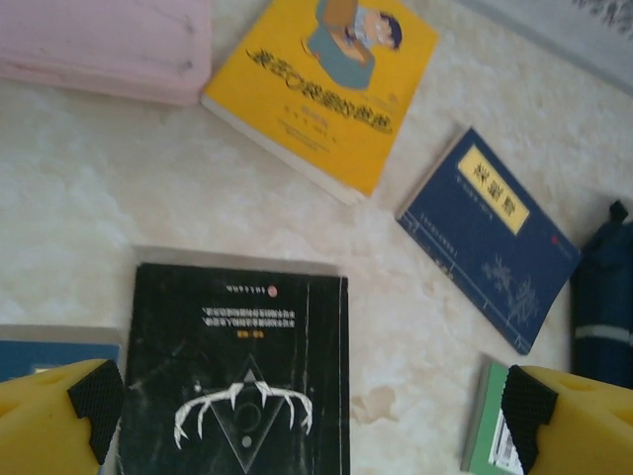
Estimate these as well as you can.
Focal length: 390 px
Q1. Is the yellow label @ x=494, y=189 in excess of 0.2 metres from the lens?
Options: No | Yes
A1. Yes

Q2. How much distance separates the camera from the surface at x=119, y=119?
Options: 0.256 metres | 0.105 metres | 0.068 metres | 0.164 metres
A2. 0.256 metres

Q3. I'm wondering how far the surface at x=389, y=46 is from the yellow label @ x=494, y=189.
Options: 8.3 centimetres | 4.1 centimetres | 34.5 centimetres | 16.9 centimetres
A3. 16.9 centimetres

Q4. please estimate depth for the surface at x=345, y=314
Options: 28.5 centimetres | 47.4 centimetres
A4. 28.5 centimetres

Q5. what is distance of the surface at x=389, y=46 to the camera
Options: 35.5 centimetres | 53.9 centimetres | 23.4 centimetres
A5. 35.5 centimetres

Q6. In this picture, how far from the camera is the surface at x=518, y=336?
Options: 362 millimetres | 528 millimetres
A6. 362 millimetres

